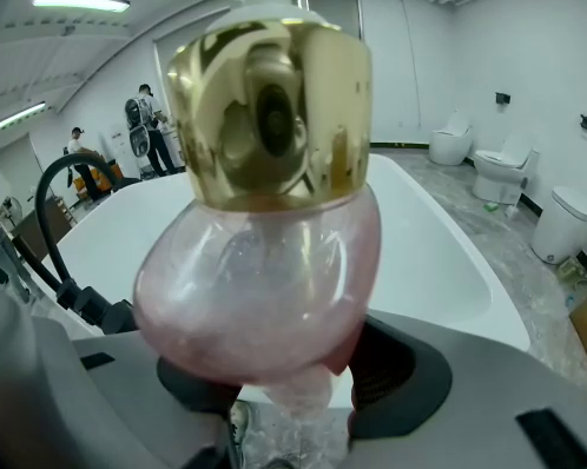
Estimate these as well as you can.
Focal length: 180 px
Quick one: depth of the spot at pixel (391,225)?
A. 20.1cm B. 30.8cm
B
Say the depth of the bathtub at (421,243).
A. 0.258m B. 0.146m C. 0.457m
A
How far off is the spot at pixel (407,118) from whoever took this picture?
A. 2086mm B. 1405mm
A
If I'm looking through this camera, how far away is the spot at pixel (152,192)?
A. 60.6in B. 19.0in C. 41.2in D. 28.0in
D
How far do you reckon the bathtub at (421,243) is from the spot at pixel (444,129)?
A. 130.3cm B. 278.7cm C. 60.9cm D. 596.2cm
B
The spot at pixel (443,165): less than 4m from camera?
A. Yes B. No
A
